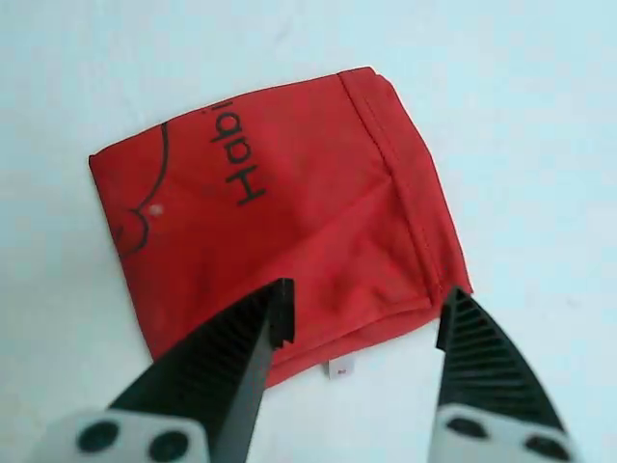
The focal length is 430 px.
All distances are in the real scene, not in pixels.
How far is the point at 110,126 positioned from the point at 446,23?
0.652ft

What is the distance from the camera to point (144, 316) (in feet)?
0.72

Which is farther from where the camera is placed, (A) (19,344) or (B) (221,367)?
(A) (19,344)

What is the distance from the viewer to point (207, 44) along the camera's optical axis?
0.25 metres

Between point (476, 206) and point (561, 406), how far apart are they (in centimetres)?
11.8

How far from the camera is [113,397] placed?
0.753 ft

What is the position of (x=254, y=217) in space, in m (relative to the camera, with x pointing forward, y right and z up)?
(0.212, -0.031, 0.007)

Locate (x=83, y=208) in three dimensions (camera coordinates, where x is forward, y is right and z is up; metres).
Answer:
(0.236, -0.127, 0.012)

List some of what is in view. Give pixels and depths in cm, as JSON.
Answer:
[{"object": "red shirt", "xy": [269, 192], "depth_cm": 21.0}]

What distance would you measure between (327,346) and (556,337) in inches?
5.05

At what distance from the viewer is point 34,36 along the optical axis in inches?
9.52

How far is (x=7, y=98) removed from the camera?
239mm

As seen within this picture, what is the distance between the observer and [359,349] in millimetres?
226

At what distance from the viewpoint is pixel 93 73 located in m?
0.24

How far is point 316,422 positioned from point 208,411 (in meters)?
0.17

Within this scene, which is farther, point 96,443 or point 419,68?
point 419,68

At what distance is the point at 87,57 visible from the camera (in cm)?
24.2

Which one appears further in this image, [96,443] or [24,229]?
[24,229]
